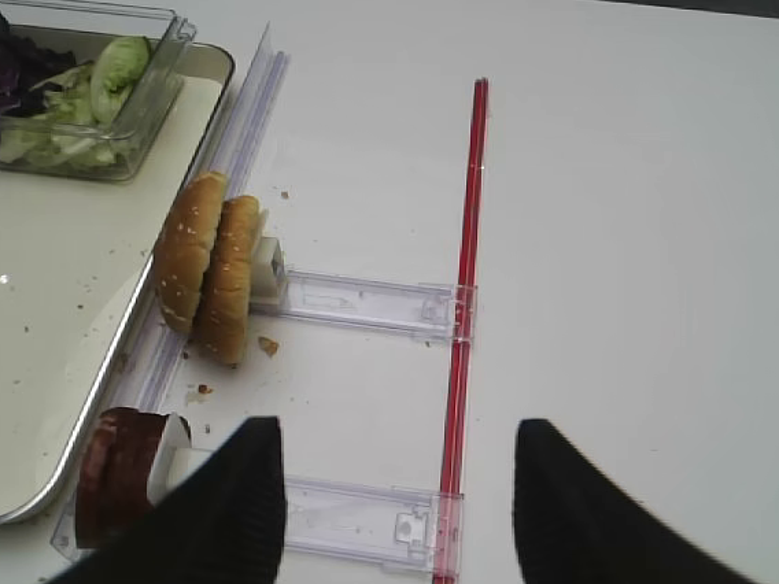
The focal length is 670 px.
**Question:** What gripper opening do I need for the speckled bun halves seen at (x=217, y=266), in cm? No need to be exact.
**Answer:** 5 centimetres

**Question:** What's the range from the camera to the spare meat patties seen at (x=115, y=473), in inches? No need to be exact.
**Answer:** 11 inches

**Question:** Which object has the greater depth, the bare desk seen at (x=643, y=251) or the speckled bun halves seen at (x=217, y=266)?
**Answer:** The bare desk

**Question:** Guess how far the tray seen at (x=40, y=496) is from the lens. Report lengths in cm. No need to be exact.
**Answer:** 31 centimetres

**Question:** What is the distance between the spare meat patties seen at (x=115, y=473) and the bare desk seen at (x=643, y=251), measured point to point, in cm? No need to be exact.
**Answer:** 34 centimetres

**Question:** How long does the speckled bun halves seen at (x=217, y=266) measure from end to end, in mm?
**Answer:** 88 millimetres

